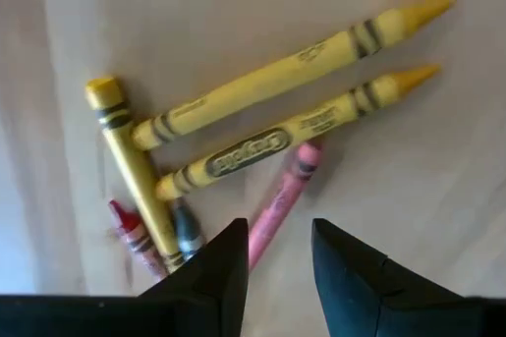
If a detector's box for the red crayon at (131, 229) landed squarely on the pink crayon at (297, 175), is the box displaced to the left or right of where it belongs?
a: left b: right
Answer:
b
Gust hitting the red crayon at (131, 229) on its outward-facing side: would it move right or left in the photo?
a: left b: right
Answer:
b
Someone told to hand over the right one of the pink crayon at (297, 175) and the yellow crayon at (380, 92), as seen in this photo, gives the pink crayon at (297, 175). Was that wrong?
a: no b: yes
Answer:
b
